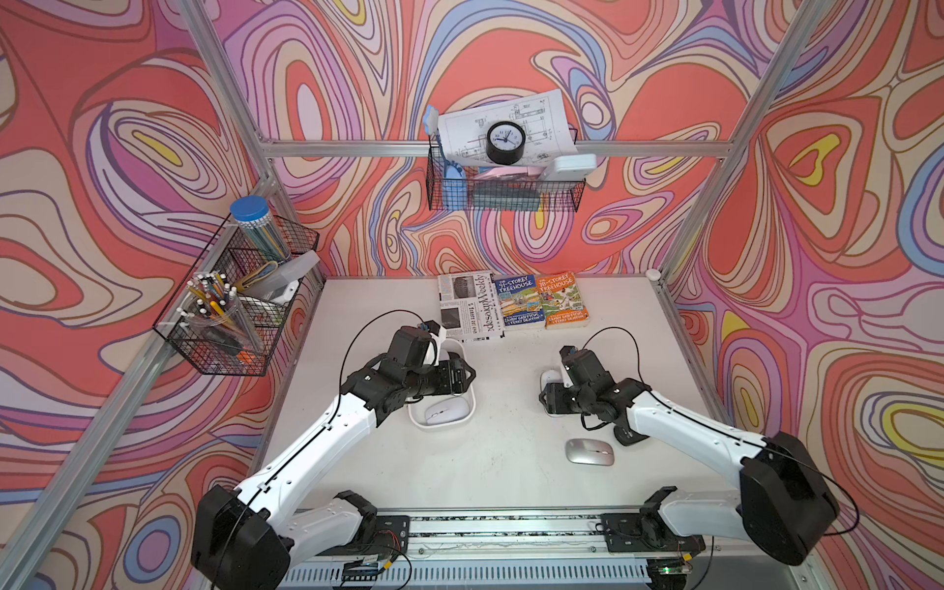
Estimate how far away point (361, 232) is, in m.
1.13
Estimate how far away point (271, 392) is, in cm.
98.7
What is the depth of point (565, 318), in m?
1.08
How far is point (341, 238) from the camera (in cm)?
114.2
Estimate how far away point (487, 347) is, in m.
1.06
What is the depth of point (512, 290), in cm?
115.9
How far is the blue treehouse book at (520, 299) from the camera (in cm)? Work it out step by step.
Real size ≈ 13.4 cm
Opposite edges: (499, 303), (540, 295)
Apparent size = √((540 - 499)² + (303 - 295)²) = 42 px
Focal length ≈ 360 px
Distance = focal length · real size / apparent size = 360 · 13.4 / 42 = 114.9 cm
